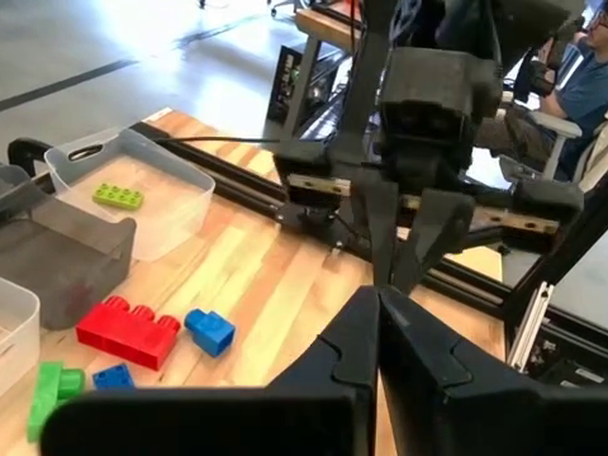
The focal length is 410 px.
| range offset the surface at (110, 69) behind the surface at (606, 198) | 2.254 m |
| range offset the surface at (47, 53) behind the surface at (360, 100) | 2.126 m |
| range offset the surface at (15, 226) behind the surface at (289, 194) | 0.284 m |
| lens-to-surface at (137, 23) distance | 3.399 m |
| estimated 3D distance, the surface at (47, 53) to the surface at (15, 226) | 2.666 m |
